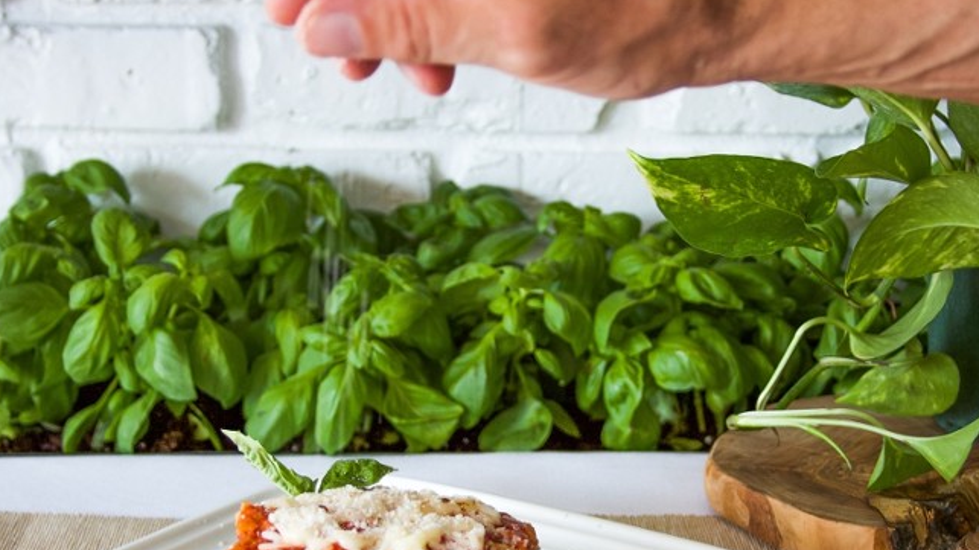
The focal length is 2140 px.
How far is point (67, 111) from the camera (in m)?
1.223
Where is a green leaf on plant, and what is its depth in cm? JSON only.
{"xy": [740, 203], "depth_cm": 92.3}
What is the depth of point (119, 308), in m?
1.125
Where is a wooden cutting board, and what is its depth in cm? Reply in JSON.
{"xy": [908, 521], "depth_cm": 95.5}
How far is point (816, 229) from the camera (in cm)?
93.6
